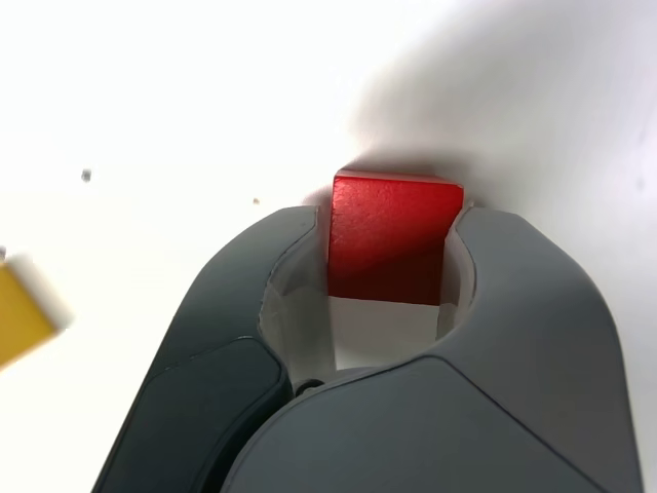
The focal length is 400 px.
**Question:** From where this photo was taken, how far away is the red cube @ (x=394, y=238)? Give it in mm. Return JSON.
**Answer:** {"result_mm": 117}

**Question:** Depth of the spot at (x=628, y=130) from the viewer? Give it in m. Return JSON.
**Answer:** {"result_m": 0.149}

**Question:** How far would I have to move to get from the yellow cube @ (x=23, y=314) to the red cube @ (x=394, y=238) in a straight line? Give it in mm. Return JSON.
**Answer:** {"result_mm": 169}

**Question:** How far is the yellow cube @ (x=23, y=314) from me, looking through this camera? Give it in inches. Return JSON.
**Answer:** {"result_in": 6.9}

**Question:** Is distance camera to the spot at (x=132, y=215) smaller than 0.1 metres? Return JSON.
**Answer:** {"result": false}

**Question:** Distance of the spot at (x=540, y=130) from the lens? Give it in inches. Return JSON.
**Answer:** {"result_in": 5.9}

